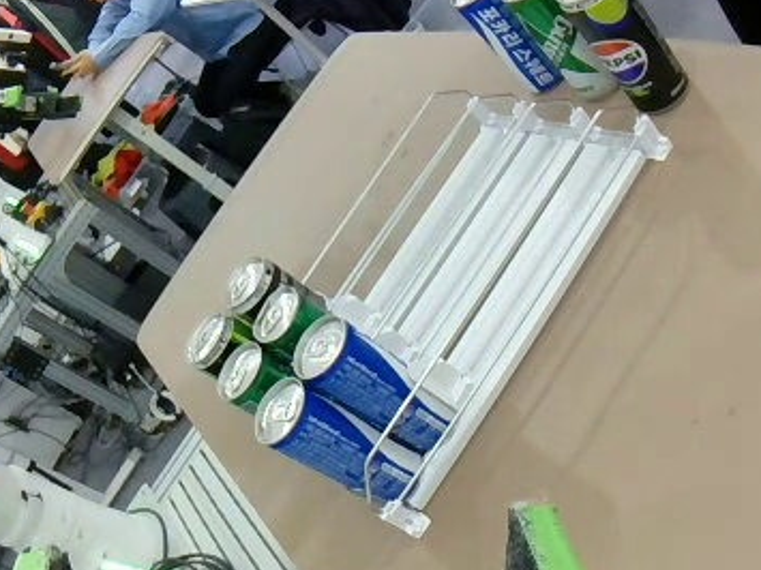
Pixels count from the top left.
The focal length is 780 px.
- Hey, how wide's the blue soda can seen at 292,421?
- Roughly 4.7 centimeters.
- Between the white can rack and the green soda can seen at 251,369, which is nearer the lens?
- The green soda can.
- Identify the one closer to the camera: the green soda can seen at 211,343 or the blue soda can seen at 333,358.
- The blue soda can.
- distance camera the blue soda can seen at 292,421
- Roughly 52.8 centimeters.
